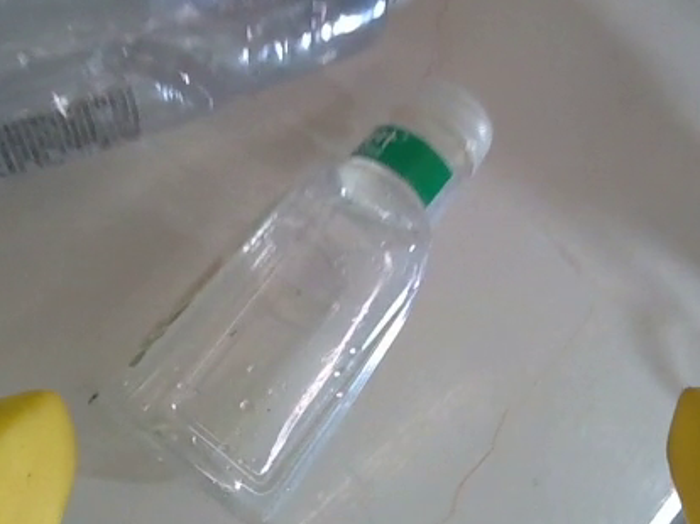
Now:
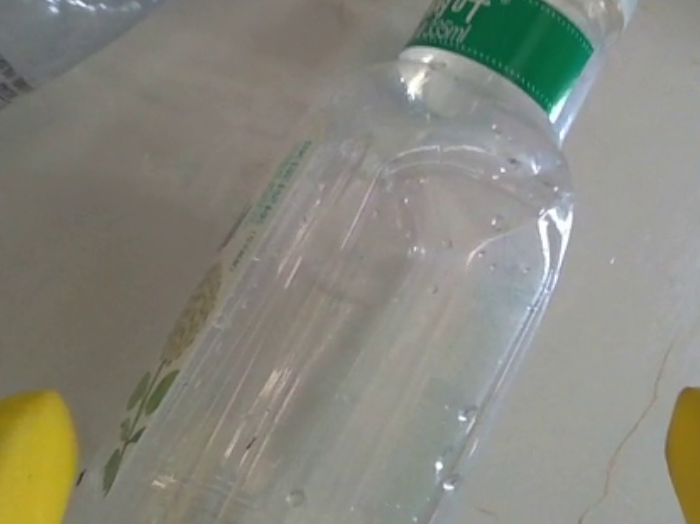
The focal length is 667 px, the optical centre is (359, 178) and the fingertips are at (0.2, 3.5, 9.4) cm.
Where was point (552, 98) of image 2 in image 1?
[427, 199]
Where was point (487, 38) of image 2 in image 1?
[393, 157]
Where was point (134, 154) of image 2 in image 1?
[166, 201]
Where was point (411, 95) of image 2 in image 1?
[346, 179]
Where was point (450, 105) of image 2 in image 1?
[367, 189]
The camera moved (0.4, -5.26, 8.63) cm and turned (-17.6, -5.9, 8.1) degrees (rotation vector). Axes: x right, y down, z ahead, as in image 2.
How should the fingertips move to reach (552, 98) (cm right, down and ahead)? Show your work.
Match in image 1: (427, 199)
Lens distortion: small
With the camera's turn undone = (427, 199) rotated by (17.6, 5.9, -8.1) degrees = (489, -27)
Shift in y = -27 - 98 = -125 px
Pixels from centre = -27 - 178 = -205 px
Depth = (focal length * move down - pixels from centre * move ahead) / shift = (667 * (-5.26) - (-205) * 8.63) / (-125) = (-3508.42 - (-1769.15)) / (-125) = -1739.27 / (-125) = 13.9 cm
Right of the camera = (x - centre x) * depth / focal length = (552 - 359) * 13.9 / 667 = 4.0 cm
Down from the camera = (y - centre y) * depth / focal length = (98 - 178) * 13.9 / 667 = -1.7 cm
Offset = (right, down, depth) - fingertips = (4.0, -1.7, 13.9) - (0.2, 3.5, 9.4) = (3.8, -5.2, 4.5) cm
Is that point where the fingertips would close? no
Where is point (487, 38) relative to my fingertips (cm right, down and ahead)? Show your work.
Match in image 1: (393, 157)
Lens distortion: small
With the camera's turn undone = (393, 157) rotated by (17.6, 5.9, -8.1) degrees = (448, -68)
Shift in y = -68 - 38 = -106 px
Pixels from centre = -68 - 178 = -246 px
Depth = (focal length * move down - pixels from centre * move ahead) / shift = (667 * (-5.26) - (-246) * 8.63) / (-106) = (-3508.42 - (-2122.98)) / (-106) = -1385.44 / (-106) = 13.1 cm
Right of the camera = (x - centre x) * depth / focal length = (487 - 359) * 13.1 / 667 = 2.5 cm
Down from the camera = (y - centre y) * depth / focal length = (38 - 178) * 13.1 / 667 = -2.7 cm
Offset = (right, down, depth) - fingertips = (2.5, -2.7, 13.1) - (0.2, 3.5, 9.4) = (2.3, -6.2, 3.7) cm
Is that point where the fingertips would close? no
